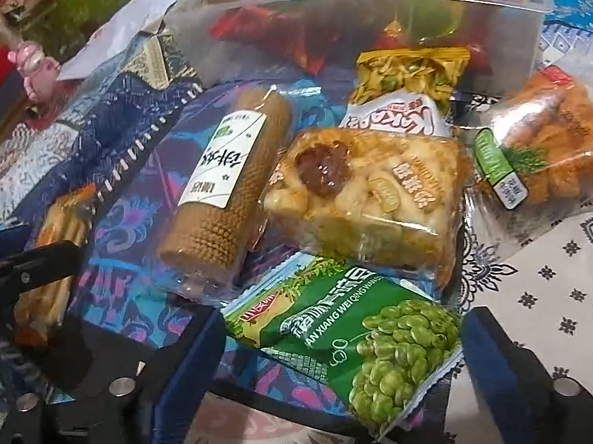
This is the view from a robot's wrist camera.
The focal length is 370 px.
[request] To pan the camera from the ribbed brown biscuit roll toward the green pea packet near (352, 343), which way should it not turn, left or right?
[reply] left
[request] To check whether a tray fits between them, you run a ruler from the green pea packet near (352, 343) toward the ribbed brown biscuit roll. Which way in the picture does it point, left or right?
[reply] left
